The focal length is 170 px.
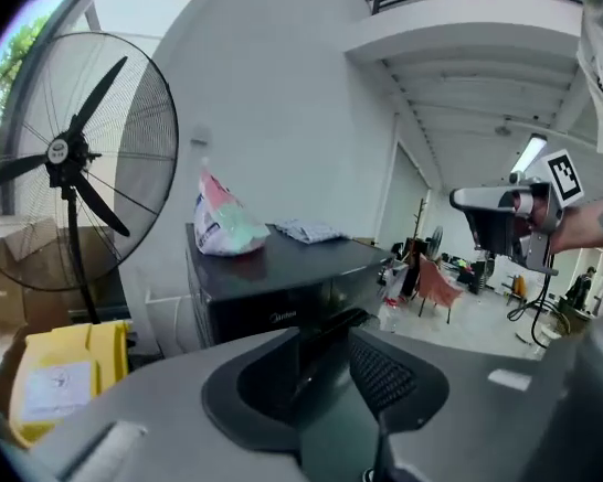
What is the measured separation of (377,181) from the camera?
1.69 meters

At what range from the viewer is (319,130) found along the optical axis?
1.04 metres

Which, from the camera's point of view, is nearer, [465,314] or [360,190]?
[360,190]

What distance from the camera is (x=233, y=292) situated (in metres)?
0.19

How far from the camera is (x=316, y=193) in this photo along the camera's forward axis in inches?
46.60

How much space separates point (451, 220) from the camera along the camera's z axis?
3.91 m

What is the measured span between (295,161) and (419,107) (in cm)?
208.1

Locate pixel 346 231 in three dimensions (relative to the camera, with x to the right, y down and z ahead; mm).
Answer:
(426, -98, 1555)

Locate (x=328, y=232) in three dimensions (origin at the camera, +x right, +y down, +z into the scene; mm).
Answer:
(87, -29, 536)

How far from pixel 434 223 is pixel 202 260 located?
19.566 ft

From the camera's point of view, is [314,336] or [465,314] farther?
[465,314]

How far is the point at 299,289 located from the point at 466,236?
594.1cm

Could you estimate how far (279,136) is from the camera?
2.915 ft

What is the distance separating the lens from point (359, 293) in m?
0.36

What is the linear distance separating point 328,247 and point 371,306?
8.33 inches

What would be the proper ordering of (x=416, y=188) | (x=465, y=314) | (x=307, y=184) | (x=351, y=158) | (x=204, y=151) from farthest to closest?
(x=416, y=188) > (x=465, y=314) > (x=351, y=158) > (x=307, y=184) > (x=204, y=151)

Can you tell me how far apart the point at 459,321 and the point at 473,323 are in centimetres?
28.0

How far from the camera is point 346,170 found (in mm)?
1316

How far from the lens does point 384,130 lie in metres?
1.54

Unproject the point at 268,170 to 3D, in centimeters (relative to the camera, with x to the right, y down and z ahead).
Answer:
(-18.9, -39.8, 91.5)

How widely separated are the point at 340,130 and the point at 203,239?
1303mm

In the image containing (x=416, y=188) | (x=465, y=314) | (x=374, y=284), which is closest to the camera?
(x=374, y=284)

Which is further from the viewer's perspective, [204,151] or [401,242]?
[401,242]
